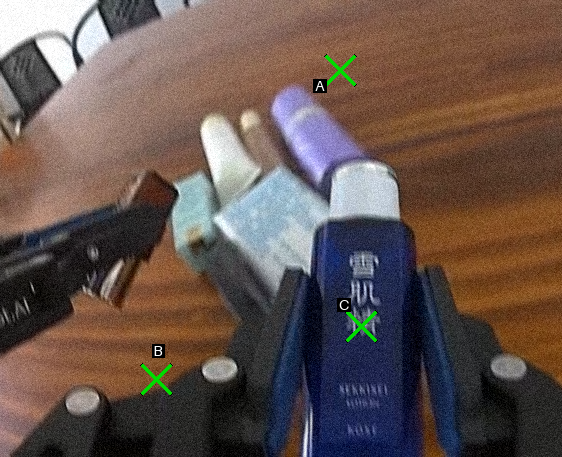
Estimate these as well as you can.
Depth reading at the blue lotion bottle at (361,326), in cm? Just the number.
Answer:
10.3
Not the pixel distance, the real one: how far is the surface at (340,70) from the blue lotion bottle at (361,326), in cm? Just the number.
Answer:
31.8
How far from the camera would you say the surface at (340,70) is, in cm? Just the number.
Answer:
37.8
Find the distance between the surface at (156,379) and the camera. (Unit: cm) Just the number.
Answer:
22.5
